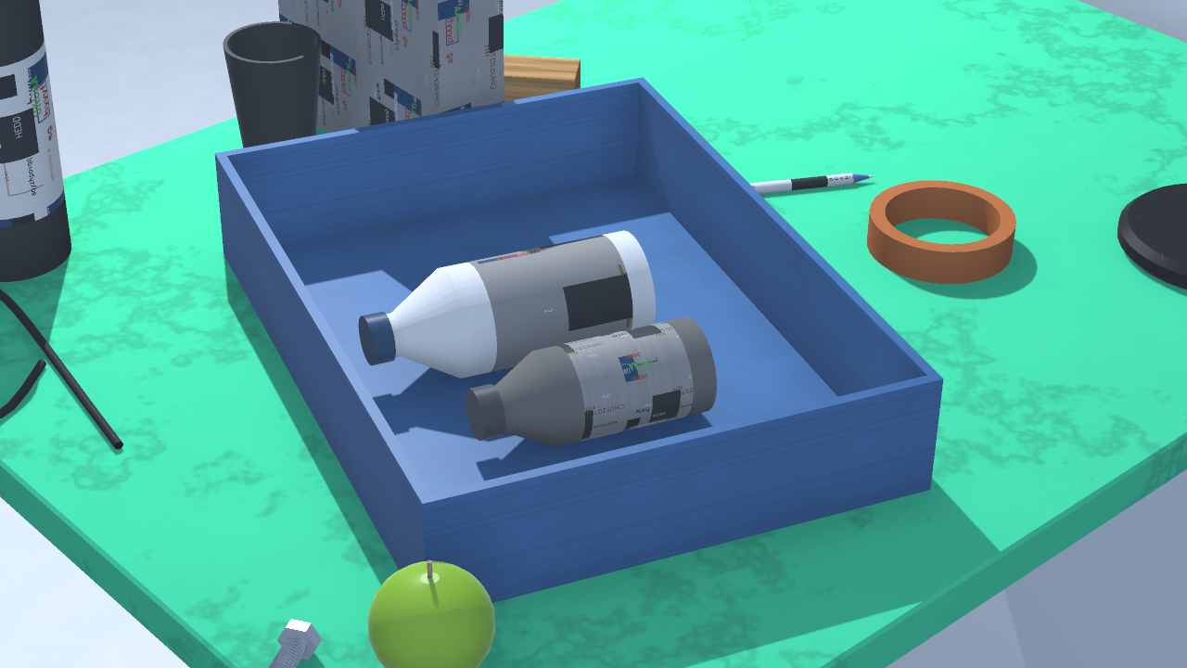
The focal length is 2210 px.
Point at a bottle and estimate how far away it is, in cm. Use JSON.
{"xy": [516, 306], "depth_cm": 129.6}
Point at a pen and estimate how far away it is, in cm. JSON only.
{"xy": [808, 183], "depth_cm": 153.3}
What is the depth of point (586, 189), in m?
1.527
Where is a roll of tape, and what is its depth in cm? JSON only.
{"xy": [938, 255], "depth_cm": 142.3}
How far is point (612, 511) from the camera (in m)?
1.157
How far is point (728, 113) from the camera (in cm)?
163.4
